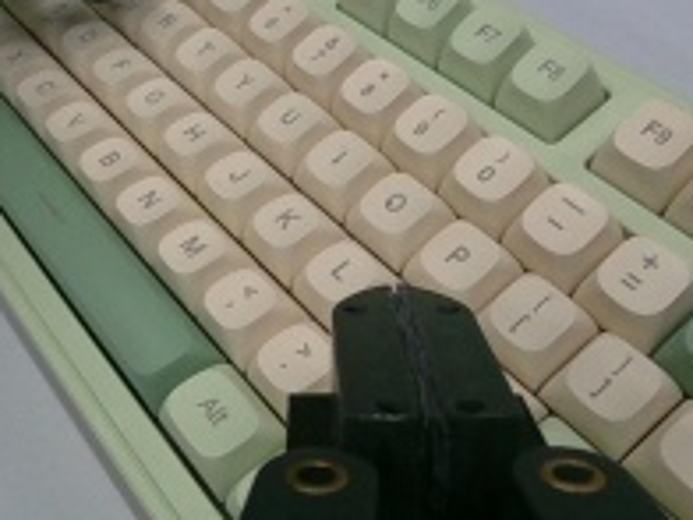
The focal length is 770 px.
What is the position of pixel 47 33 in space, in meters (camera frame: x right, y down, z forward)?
(-0.086, -0.065, 0.222)

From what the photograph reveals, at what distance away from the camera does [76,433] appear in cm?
17.4

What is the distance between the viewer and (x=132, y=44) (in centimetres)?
22.0

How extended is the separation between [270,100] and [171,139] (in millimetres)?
26

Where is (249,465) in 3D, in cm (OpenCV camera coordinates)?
(-1.7, 3.7, 13.6)

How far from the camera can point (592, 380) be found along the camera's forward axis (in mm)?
134

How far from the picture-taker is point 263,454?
0.137 meters

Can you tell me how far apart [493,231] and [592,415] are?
0.044 meters

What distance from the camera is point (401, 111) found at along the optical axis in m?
0.178

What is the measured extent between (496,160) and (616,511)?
10.8cm

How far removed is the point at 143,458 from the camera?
0.144 metres

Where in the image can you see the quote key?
[525,397]

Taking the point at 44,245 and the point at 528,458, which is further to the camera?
the point at 44,245

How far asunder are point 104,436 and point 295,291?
4.8 centimetres

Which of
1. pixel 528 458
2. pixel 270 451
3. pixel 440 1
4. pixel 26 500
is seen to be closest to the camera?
pixel 528 458

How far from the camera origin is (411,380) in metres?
0.081

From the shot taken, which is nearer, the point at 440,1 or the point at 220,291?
the point at 220,291

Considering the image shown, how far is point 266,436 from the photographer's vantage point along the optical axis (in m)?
0.139
